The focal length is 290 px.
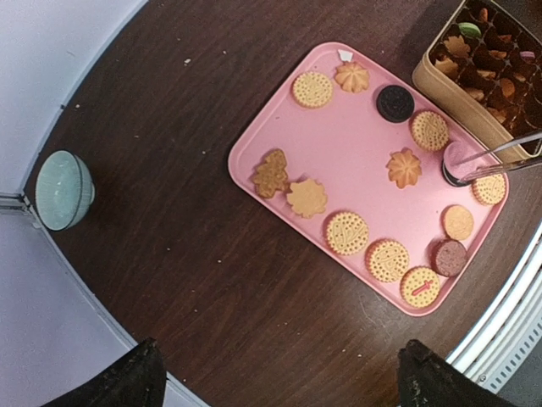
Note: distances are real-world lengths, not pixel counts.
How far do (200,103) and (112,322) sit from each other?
35.6cm

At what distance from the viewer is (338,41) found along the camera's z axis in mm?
323

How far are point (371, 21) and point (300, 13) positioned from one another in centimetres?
9.9

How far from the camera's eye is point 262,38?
1.103 ft

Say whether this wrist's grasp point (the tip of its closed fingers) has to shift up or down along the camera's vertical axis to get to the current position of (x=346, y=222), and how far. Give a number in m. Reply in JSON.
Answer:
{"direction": "up", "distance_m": 0.042}

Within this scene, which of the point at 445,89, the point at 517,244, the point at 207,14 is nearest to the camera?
the point at 445,89

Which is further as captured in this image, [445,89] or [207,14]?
[207,14]

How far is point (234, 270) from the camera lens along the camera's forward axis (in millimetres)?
334

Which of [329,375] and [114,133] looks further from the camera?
[114,133]

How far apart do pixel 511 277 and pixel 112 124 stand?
1.991 feet

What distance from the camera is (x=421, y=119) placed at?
0.295 m

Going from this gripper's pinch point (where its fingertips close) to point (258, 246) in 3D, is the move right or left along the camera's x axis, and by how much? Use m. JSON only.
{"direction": "left", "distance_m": 0.024}

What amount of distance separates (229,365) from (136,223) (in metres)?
0.225

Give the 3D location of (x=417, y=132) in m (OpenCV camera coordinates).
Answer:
(0.161, -0.092, 0.296)

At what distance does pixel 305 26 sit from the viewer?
329mm

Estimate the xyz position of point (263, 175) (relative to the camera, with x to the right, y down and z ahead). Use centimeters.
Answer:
(-1.7, -4.1, 31.7)

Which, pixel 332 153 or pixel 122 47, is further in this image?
pixel 122 47

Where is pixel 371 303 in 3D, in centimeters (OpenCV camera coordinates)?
(10.9, 10.7, 31.2)

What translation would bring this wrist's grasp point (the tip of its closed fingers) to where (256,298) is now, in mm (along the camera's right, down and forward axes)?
(-28, 50, 237)

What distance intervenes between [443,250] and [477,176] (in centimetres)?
9.6

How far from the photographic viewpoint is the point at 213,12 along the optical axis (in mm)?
348

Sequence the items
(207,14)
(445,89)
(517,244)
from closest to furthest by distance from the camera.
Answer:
(445,89) < (517,244) < (207,14)

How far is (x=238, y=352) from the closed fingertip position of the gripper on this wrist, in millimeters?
274

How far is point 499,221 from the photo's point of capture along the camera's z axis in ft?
0.956

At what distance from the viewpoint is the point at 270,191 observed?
31.7 cm

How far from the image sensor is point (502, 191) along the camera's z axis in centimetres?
27.8

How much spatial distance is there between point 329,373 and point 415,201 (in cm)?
23.4
